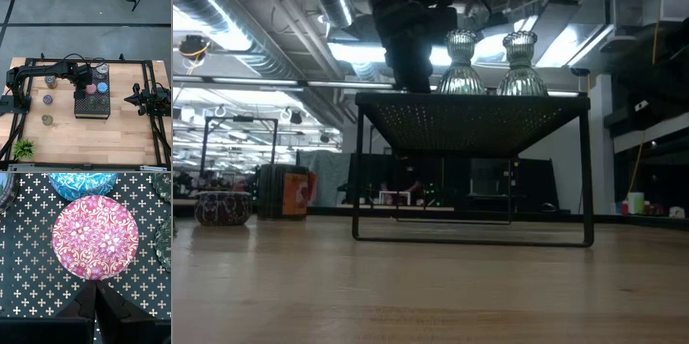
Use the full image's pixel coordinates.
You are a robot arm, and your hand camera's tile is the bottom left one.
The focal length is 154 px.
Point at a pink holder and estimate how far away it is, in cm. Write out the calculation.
Position in the image: (95, 237)
Edge pixels: (52, 237), (138, 237)
Span in pixels = 138 - 52 = 86 px
Physical span ~ 6.3 cm
Distance from the camera = focal length * physical span / span in pixels = 154 * 6.3 / 86 = 11.3 cm
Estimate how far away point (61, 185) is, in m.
0.122
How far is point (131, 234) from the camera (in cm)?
11.3
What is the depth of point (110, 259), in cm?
11.1
